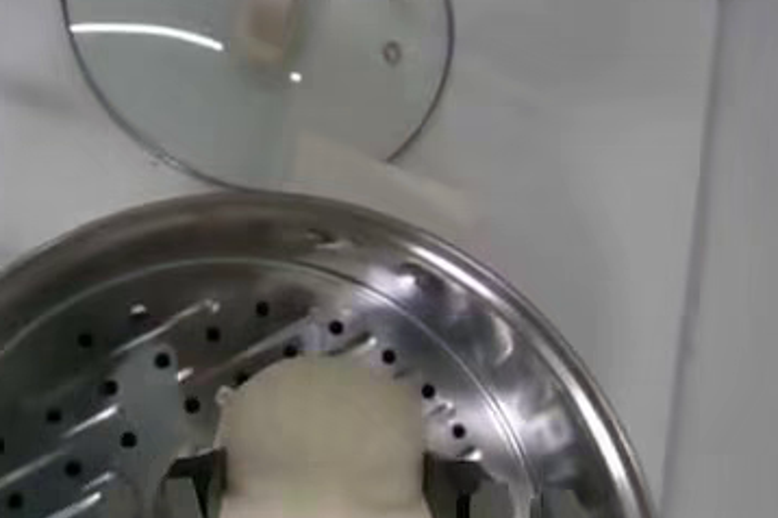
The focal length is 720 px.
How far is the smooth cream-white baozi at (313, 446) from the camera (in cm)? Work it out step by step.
Actual span: about 6.4 cm
Endpoints: (224, 446), (424, 446)
Apparent span = 424 - 224 = 200 px
Distance from the camera = focal length * actual span / apparent span = 720 * 6.4 / 200 = 23.0 cm
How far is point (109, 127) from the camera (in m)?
0.485
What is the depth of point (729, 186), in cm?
56.6
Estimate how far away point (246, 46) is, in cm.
49.2
